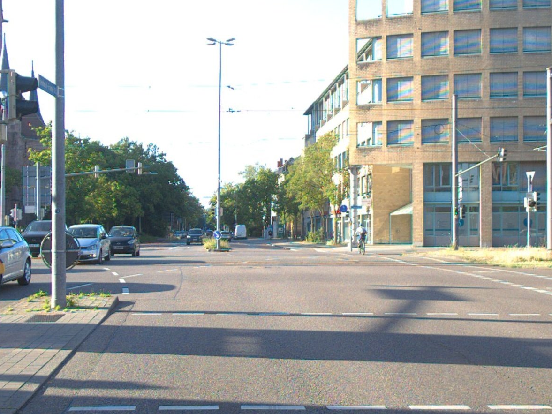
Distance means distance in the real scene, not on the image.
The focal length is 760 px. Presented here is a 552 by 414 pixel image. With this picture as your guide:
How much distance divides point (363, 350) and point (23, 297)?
29.2 feet

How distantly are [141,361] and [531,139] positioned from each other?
199 feet

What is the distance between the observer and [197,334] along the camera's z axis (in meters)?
10.0

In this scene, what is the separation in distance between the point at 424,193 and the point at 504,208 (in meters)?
8.67

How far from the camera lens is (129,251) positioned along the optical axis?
38.3m

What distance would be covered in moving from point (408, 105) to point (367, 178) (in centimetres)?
1504

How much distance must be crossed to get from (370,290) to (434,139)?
5051 centimetres

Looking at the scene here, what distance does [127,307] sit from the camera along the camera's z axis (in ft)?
43.5

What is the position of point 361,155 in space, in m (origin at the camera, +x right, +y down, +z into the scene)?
(7.38, -4.22, 66.44)

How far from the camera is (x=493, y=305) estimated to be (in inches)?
548

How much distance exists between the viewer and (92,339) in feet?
32.2

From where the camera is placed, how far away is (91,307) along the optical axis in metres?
12.9

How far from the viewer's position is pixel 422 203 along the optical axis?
2561 inches

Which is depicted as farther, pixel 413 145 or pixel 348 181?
pixel 348 181

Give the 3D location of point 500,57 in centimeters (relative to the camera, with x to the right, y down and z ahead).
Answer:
(1855, -1177, 6409)

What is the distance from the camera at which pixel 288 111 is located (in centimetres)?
2893

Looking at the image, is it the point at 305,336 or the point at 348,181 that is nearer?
the point at 305,336

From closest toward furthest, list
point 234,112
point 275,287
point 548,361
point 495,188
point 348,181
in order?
point 548,361 < point 275,287 < point 234,112 < point 495,188 < point 348,181

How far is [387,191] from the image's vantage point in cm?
7659

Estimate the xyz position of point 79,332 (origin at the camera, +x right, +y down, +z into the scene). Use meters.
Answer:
(-2.67, 1.63, 10.13)

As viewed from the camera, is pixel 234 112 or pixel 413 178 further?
pixel 413 178

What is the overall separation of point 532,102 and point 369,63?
13779 millimetres

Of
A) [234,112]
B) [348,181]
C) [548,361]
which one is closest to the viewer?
[548,361]
